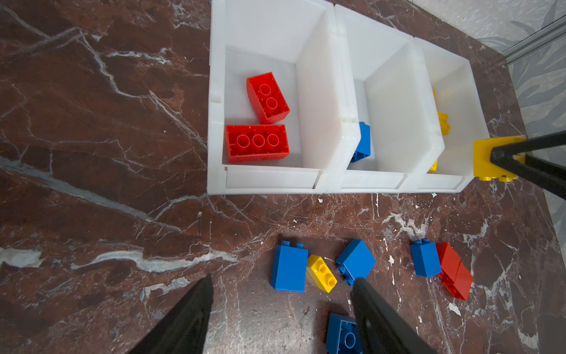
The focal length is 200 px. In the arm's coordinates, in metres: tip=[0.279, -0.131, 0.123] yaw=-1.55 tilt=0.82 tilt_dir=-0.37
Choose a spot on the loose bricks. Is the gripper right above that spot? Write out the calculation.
Loose bricks: at (289, 270)
Where the gripper would land: (238, 261)
Gap right in the image ≈ 0.048 m
Gap up in the image ≈ -0.008 m
Image right, in the arm's axes = (cos(yaw), sin(yaw)) = (cos(-1.55), sin(-1.55)) = (0.021, -1.000)
Image up, in the arm's axes = (-sin(yaw), cos(yaw)) = (1.000, 0.021)
Move = gap right × image right + gap up × image up = 0.048 × (0.021, -1.000) + (-0.008) × (1.000, 0.021) = (-0.007, -0.048) m
Target = tip + move = (0.279, -0.131) + (-0.007, -0.048) = (0.272, -0.179) m
Distance to move = √((-0.007)² + (-0.048)²) = 0.049 m
Lined up (within 0.02 m)? 0.049 ≥ 0.02, so no
